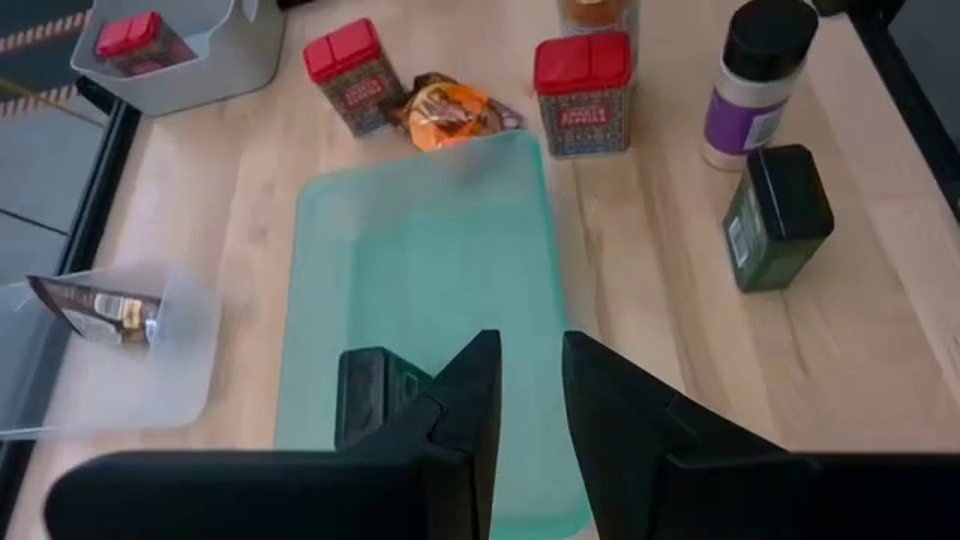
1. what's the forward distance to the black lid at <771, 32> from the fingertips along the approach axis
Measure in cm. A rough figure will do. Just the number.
20
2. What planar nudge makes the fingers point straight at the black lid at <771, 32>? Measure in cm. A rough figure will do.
right by 15 and up by 9
